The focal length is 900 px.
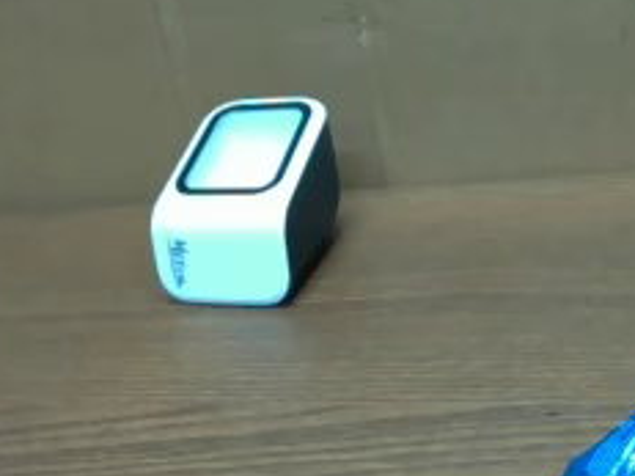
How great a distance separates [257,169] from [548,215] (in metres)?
0.189

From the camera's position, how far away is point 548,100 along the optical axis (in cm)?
59.7

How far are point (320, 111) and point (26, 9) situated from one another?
0.268 metres

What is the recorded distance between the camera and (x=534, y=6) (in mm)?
571

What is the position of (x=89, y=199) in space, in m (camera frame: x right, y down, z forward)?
(-0.184, -0.032, 0.750)

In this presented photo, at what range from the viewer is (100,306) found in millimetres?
576

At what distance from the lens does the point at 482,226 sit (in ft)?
1.882

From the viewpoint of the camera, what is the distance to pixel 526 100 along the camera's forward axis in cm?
60.1

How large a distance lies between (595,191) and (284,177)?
0.214m

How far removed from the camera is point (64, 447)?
1.475 ft

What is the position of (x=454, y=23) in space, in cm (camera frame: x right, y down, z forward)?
(9.4, -14.5, 59.2)

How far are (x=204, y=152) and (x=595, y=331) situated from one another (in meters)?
0.266

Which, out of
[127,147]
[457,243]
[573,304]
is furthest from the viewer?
[127,147]

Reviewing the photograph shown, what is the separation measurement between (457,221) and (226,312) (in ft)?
0.533

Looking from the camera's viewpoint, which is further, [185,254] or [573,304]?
[185,254]

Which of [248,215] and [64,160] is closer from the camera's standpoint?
[248,215]

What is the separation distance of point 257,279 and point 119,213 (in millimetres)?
231

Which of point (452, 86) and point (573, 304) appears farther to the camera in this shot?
point (452, 86)

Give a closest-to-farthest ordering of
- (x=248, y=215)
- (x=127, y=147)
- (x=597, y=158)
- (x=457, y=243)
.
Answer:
(x=248, y=215) < (x=457, y=243) < (x=597, y=158) < (x=127, y=147)

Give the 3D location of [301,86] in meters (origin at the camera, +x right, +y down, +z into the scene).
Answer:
(-0.010, -0.110, 0.648)

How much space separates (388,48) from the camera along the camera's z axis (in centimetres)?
61.4

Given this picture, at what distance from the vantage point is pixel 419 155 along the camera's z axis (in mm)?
644

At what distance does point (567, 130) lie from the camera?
0.602 m
